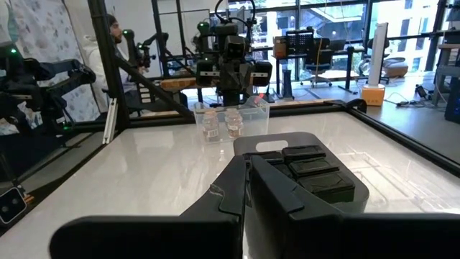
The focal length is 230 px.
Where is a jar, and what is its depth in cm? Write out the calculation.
Position in the image: (210, 119)
Edges: (209, 111), (211, 141)
Apparent span = √((211 − 209)² + (141 − 111)²) = 30 px
Real span ≈ 7.9 cm
Distance = focal length × real span ÷ apparent span = 230 × 7.9 ÷ 30 = 60.6 cm
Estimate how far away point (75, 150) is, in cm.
61.5
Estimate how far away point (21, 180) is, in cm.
45.6
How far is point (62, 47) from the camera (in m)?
2.149
